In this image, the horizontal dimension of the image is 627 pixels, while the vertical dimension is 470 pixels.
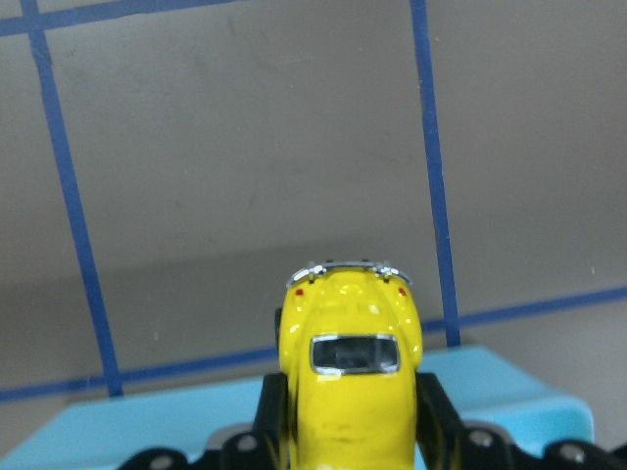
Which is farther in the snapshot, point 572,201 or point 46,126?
point 572,201

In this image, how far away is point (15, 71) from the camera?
28.3cm

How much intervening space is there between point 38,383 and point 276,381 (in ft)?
0.806

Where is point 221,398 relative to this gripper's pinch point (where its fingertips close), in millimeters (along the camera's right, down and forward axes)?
(-70, 43, 122)

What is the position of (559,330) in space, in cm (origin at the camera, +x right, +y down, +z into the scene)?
(17.6, 6.9, 32.7)

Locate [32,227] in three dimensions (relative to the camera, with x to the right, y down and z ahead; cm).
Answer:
(-18.5, -0.5, 29.7)

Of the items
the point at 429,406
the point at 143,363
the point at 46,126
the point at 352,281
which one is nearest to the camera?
the point at 429,406

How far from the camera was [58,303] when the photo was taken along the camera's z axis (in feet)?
1.002

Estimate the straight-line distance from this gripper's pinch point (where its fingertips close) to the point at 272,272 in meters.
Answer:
0.159

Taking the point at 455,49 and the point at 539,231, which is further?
the point at 539,231

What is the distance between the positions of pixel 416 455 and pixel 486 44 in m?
0.260

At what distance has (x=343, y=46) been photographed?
29.2 cm

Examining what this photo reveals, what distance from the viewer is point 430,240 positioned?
313mm

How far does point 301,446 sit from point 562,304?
0.263 metres

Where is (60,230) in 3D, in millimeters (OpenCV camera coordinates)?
(-168, -3, 299)

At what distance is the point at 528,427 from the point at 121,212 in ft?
0.882

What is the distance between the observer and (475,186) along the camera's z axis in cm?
31.0

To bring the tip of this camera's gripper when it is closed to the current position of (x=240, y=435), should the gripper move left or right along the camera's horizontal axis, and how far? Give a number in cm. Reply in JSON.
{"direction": "left", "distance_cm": 3.0}

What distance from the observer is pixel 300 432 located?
135 mm

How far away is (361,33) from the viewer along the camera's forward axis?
292 mm

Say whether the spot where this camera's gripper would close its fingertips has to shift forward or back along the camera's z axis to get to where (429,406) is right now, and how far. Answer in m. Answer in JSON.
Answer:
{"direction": "back", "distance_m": 0.026}

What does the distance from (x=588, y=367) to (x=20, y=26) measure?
1.469 feet

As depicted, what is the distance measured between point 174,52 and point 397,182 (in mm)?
165

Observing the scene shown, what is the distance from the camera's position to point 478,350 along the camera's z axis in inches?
12.41

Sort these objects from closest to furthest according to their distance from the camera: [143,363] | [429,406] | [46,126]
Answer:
[429,406] < [46,126] < [143,363]

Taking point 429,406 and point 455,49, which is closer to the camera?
point 429,406

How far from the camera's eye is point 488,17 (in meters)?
0.295
